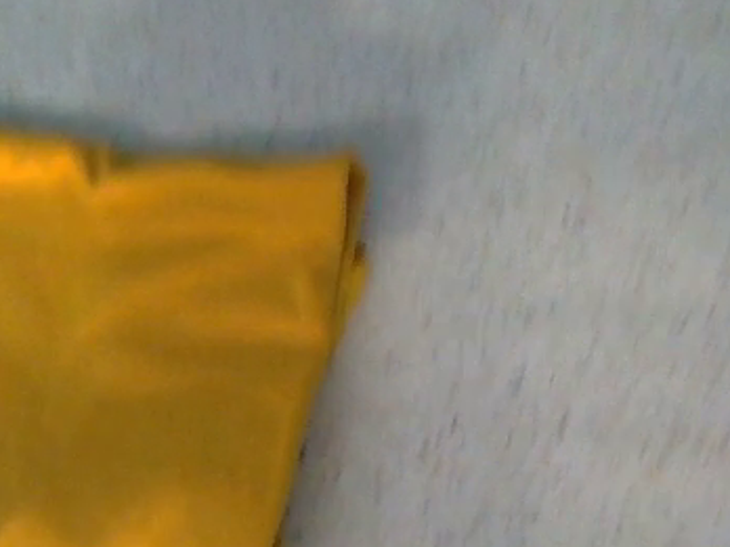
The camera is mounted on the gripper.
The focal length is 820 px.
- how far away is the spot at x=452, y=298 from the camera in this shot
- 33.0cm
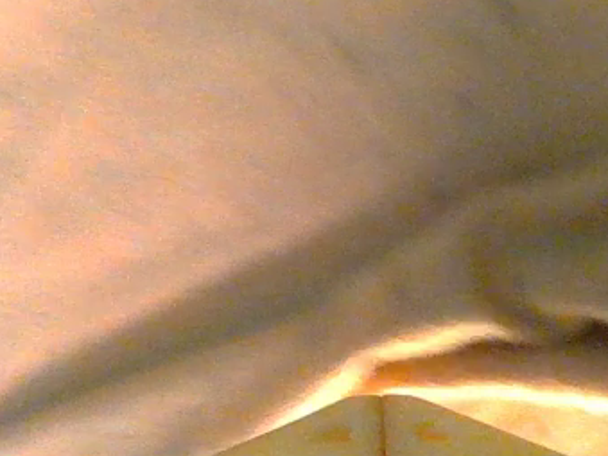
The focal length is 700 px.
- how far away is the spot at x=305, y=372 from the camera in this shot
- 13.6cm
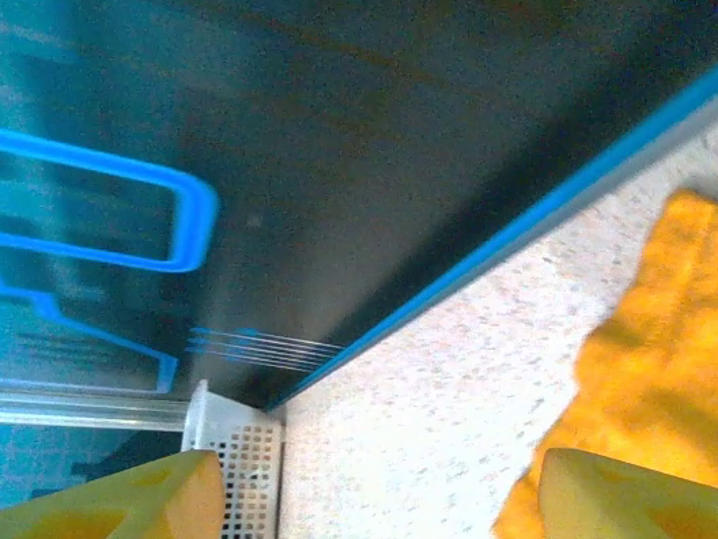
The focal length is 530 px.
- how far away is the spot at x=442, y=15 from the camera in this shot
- 17.0cm
